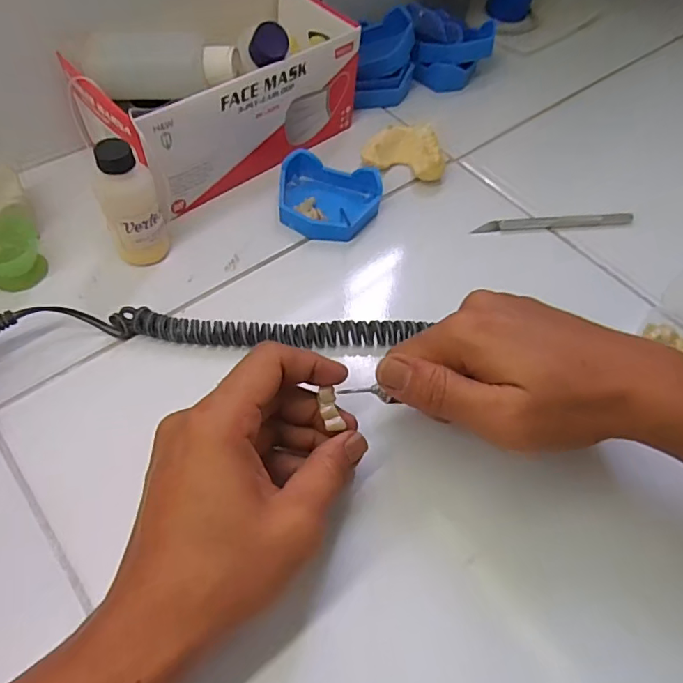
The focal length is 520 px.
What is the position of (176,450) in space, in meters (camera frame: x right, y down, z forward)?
(-0.071, 0.047, 0.223)

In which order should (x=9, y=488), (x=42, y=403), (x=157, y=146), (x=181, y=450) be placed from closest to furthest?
(x=181, y=450), (x=9, y=488), (x=42, y=403), (x=157, y=146)

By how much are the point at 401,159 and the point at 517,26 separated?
298 millimetres

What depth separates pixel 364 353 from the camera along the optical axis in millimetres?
347

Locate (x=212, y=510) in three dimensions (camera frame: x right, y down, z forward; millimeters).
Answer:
(-52, 68, 209)

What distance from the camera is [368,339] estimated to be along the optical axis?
0.34 m

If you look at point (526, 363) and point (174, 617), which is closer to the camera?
point (174, 617)

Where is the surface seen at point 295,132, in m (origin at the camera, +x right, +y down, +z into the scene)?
(-0.038, -0.172, 0.425)

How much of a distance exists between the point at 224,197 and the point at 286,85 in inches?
3.77

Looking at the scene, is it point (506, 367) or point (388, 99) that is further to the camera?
point (388, 99)

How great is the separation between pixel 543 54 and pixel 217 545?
608mm

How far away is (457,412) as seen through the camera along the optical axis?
0.25m

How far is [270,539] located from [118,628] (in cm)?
6.4

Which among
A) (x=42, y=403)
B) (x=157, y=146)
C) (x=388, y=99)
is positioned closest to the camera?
(x=42, y=403)

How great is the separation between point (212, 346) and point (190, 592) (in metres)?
0.17

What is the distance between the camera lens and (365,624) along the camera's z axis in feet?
0.84

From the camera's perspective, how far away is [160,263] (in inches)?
14.56

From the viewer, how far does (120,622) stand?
0.20 meters

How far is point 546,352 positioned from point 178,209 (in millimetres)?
285

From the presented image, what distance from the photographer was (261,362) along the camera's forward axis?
9.65 inches

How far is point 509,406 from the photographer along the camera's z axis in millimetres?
240

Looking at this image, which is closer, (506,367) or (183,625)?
(183,625)

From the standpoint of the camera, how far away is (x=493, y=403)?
0.24 m
